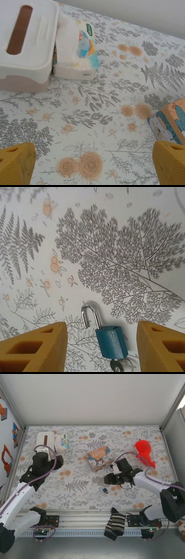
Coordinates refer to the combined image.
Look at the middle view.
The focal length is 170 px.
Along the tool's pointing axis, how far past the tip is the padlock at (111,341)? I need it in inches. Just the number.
1.2
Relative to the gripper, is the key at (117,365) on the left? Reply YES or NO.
NO
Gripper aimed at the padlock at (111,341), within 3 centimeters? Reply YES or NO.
NO
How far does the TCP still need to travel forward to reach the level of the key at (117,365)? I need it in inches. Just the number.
1.0
